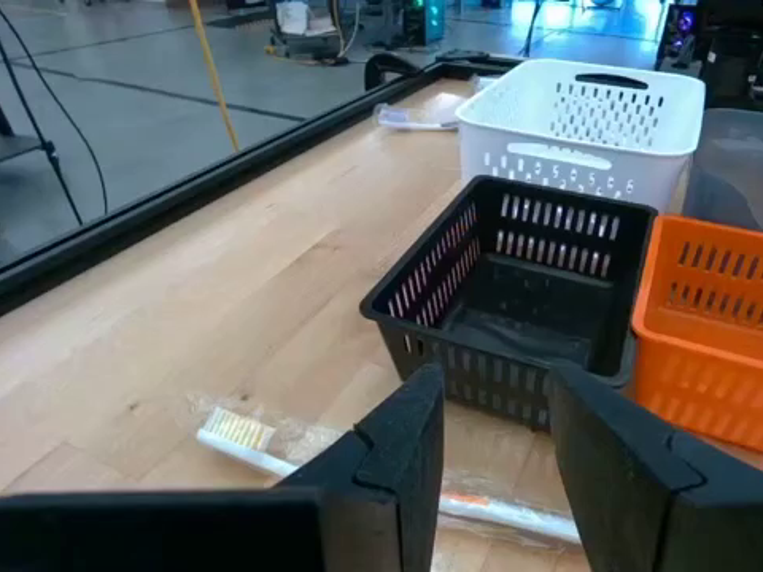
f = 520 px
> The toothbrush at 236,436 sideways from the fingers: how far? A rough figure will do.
Left by 100 mm.
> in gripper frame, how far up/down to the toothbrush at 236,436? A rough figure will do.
Down by 77 mm.
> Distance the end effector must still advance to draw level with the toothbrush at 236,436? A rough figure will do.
87 mm.
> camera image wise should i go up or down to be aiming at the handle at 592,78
Up.
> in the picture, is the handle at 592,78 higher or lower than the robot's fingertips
Higher.
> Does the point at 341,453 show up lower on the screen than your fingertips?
Yes.
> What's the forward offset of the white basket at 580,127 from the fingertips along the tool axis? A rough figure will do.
384 mm.
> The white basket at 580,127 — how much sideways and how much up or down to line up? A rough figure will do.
Right by 109 mm and up by 36 mm.
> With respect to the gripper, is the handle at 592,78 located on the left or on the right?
Right.
